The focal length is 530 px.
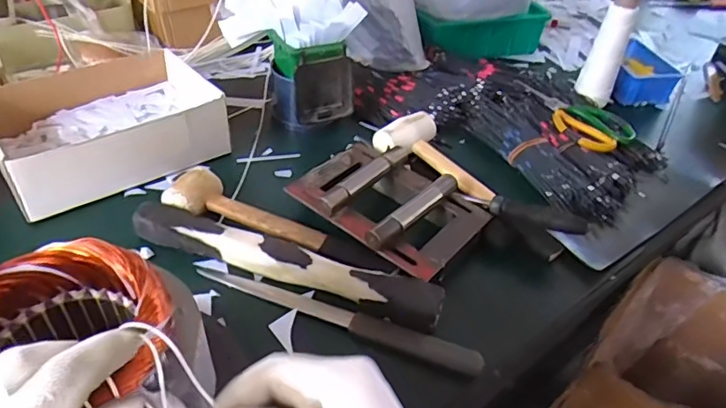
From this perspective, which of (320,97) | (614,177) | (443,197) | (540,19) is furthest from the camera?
(540,19)

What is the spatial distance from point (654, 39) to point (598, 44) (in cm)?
43.7

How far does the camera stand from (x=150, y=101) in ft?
2.327

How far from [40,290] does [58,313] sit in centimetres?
2.0

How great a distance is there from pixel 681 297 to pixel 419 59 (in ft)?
2.365

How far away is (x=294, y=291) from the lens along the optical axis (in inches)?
20.24

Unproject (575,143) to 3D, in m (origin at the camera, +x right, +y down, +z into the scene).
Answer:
(0.277, -0.079, 0.695)

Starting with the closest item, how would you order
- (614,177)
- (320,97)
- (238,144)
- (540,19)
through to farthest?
(614,177) → (320,97) → (238,144) → (540,19)

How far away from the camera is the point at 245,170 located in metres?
0.669

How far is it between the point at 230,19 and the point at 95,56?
0.784ft

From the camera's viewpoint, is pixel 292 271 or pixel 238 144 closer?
pixel 292 271

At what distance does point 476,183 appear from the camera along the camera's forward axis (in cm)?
62.9

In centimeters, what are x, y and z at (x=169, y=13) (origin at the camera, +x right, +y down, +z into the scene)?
(-31.2, -30.7, 85.8)

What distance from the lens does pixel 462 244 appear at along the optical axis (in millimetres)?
559

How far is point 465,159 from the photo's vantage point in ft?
2.405

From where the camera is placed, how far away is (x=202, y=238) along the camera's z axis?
20.63 inches

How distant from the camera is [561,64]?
983 mm

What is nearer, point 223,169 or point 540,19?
point 223,169

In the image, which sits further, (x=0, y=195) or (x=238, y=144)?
(x=238, y=144)

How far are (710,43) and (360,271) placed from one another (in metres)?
1.023

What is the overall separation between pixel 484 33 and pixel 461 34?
0.141ft

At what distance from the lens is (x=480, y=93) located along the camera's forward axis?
31.04 inches

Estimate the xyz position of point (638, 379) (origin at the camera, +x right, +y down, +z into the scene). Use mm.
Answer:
(633, 404, 1225)
